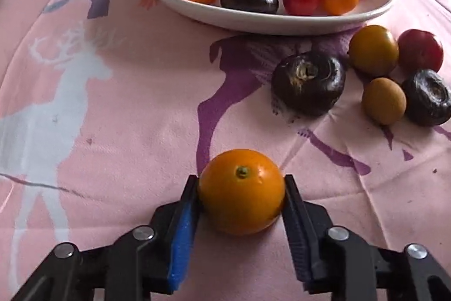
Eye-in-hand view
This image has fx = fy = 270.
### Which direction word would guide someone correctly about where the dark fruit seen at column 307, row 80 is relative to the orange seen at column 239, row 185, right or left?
right

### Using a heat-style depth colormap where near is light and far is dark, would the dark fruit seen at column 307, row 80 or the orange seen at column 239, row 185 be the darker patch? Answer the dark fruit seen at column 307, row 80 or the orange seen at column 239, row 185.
the dark fruit

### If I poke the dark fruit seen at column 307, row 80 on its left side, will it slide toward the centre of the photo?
no

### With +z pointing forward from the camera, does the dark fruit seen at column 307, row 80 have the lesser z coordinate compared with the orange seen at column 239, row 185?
no

